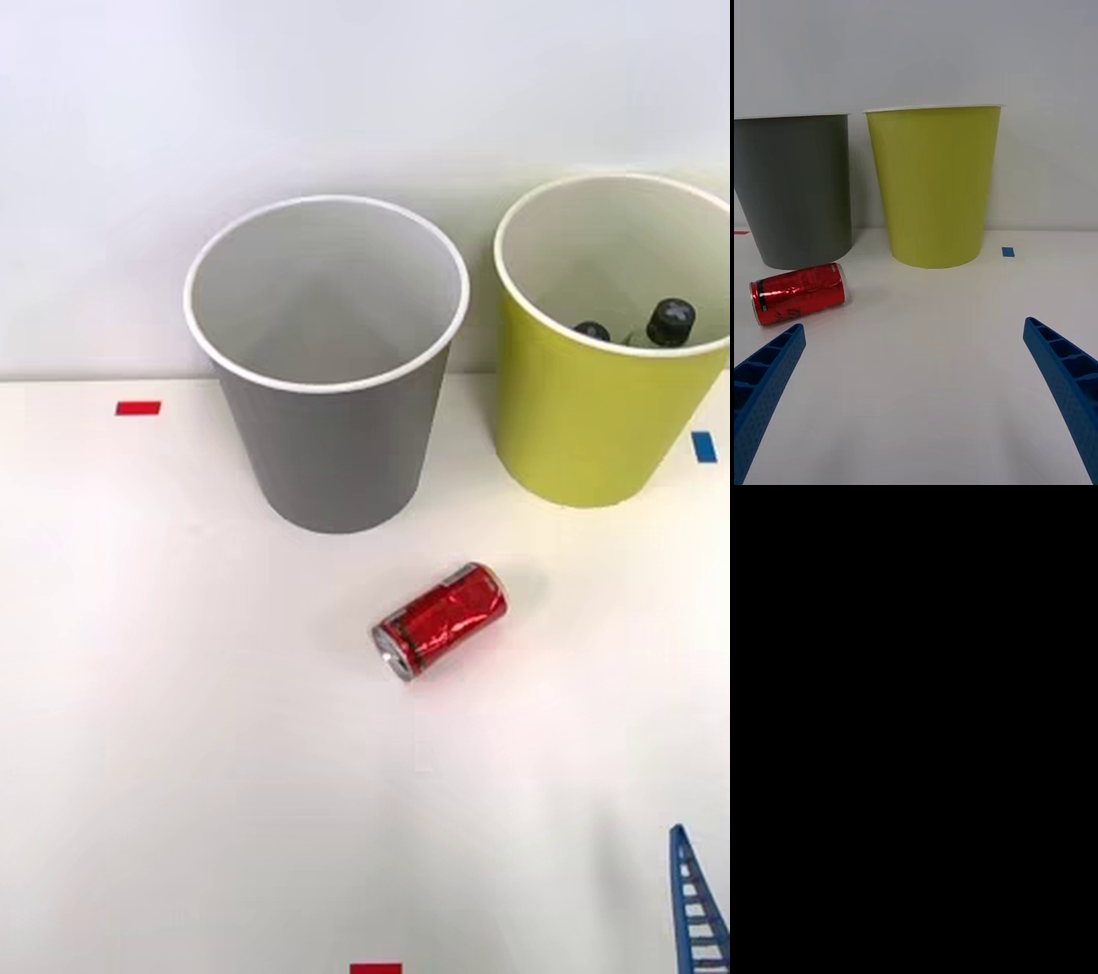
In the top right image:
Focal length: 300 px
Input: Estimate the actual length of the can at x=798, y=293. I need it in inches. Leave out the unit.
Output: 3.9
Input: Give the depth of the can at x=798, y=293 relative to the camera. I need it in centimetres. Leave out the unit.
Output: 34.0
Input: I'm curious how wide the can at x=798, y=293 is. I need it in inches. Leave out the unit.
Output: 2.1
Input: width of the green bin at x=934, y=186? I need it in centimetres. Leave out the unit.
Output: 16.5
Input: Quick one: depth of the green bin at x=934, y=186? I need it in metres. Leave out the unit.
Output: 0.402
